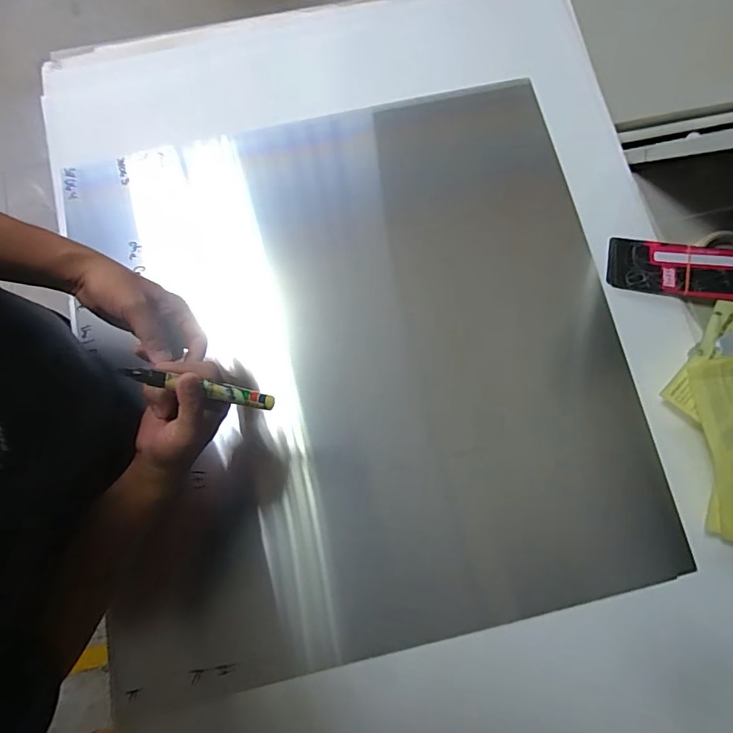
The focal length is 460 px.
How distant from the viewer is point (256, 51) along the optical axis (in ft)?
2.221

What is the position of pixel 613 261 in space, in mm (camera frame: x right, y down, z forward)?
(330, -140, 614)

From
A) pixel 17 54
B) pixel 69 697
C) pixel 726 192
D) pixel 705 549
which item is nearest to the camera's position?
pixel 705 549

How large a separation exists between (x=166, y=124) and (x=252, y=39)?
17.7 cm

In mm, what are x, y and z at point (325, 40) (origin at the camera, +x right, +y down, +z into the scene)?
(-59, -475, 669)

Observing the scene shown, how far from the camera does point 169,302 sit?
0.446m

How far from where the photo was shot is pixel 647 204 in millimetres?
645

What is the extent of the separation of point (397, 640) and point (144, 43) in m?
0.881

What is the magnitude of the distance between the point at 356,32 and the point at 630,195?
1.533ft

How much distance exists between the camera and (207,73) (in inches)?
26.99

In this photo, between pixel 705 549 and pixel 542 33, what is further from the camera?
pixel 542 33

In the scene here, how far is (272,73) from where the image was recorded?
68.7cm

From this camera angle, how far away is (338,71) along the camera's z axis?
0.693 meters

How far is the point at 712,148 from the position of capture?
0.507 m

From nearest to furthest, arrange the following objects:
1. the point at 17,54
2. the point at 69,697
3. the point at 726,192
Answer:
the point at 726,192
the point at 69,697
the point at 17,54

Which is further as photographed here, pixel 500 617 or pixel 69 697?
pixel 69 697

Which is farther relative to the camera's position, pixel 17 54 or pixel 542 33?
pixel 17 54

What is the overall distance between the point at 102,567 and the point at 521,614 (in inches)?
18.22

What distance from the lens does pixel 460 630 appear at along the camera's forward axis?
538mm

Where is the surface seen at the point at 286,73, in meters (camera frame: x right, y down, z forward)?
(-0.120, -0.439, 0.689)

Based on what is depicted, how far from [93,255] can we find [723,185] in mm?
801

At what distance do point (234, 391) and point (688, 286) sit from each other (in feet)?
1.909

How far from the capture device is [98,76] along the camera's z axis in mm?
664
